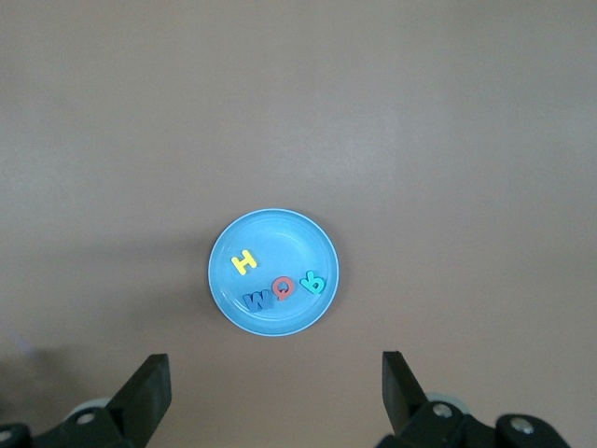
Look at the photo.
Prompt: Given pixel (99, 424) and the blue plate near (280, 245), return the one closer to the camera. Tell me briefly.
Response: Pixel (99, 424) sits closer.

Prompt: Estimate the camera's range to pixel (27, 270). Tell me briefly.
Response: I'd estimate 556 mm.

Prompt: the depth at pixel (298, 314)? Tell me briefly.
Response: It's about 564 mm away.

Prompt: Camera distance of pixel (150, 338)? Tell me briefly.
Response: About 573 mm.

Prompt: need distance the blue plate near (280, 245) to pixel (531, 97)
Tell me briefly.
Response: Roughly 450 mm in a straight line.

